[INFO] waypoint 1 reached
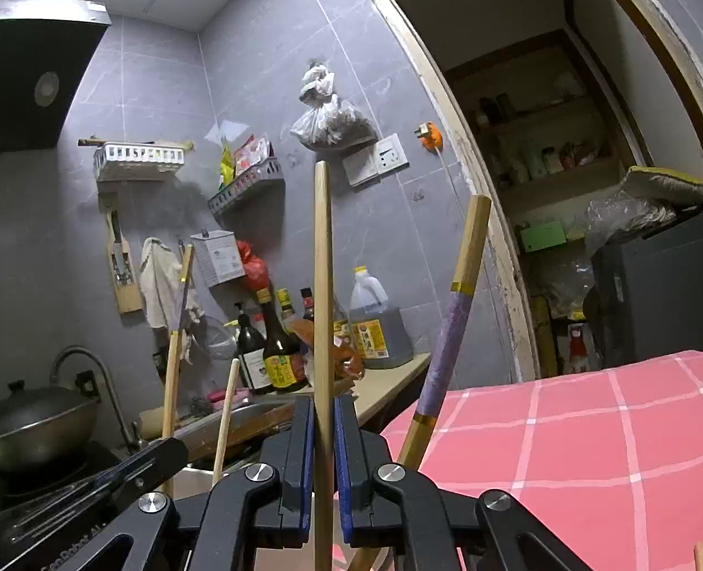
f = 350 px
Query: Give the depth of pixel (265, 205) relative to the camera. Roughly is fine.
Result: Approximately 1059 millimetres.
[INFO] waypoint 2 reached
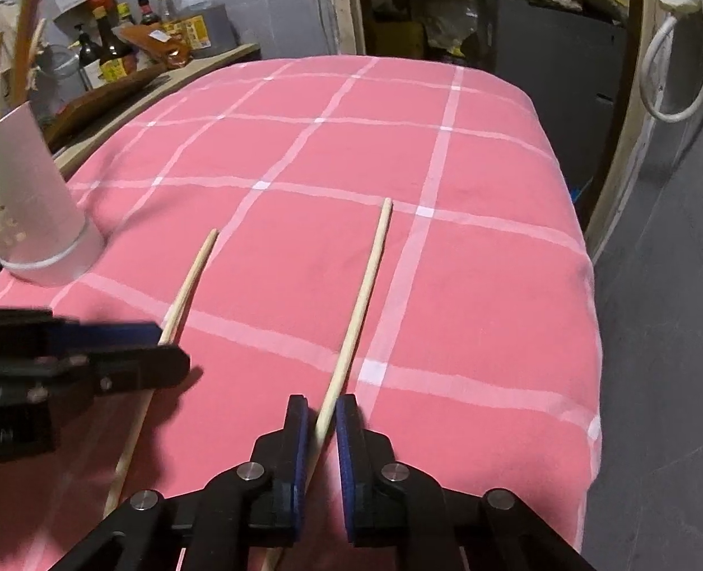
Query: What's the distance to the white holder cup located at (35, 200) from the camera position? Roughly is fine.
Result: Approximately 146 millimetres.
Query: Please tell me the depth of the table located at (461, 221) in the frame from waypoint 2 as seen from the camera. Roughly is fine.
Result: Approximately 183 millimetres.
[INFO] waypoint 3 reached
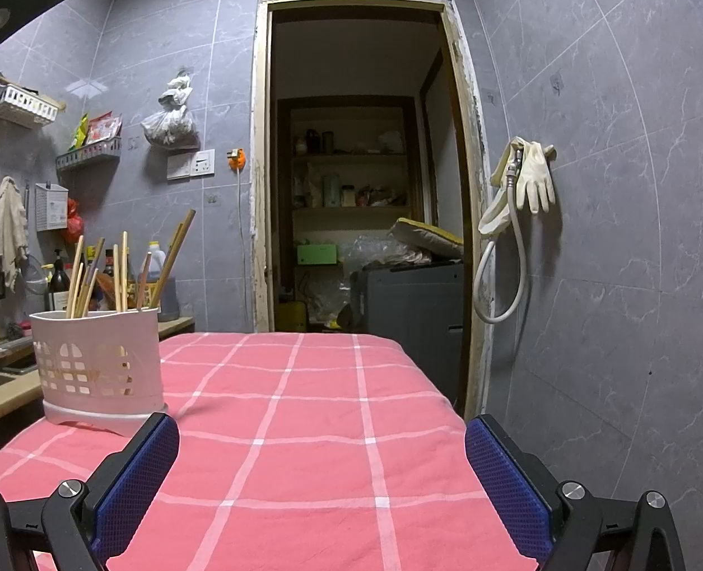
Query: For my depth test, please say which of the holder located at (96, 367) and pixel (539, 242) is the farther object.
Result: Pixel (539, 242).
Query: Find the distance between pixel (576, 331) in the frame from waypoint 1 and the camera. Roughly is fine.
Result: Approximately 1454 millimetres.
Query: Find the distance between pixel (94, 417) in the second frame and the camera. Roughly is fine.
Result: Approximately 118 millimetres.
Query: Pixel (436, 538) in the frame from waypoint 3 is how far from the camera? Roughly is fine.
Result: Approximately 160 millimetres.
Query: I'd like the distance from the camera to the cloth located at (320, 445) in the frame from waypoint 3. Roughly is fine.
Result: Approximately 282 millimetres.
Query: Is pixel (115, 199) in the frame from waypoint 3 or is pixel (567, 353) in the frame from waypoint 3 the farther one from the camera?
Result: Pixel (115, 199) in the frame from waypoint 3.
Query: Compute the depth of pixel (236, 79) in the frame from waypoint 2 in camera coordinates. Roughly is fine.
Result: Approximately 379 millimetres.
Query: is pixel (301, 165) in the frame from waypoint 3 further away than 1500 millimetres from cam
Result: Yep.
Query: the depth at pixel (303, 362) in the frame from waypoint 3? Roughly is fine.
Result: Approximately 526 millimetres.
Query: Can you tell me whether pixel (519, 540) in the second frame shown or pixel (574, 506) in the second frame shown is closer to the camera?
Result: Pixel (519, 540) in the second frame shown.
